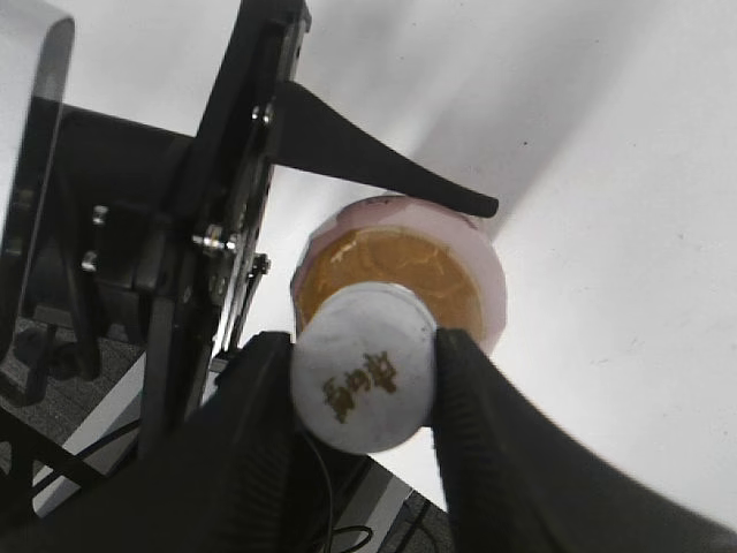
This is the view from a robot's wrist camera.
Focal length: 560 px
Q: In this photo, does the white cap at (365, 369) lie less than 10 in from the point the shot was taken from?
A: Yes
Q: Pick the farther one: the point at (461, 218) or the point at (583, 294).
A: The point at (583, 294)
Q: how far the white cap at (365, 369) from the point at (123, 53)
Report lengths in inches.
A: 12.3 in
Q: Report the depth value at the point at (382, 65). Report lengths in inches.
A: 12.3 in
Q: At what distance from the camera does the point at (445, 222) appear (inches)?
A: 6.1 in
Q: Order the point at (256, 119) and the point at (123, 53) by distance to the camera: which is closest?
A: The point at (256, 119)
Q: Give the 3D distance separating the point at (382, 65) and the point at (256, 119). Report lengths in inches.
A: 6.5 in
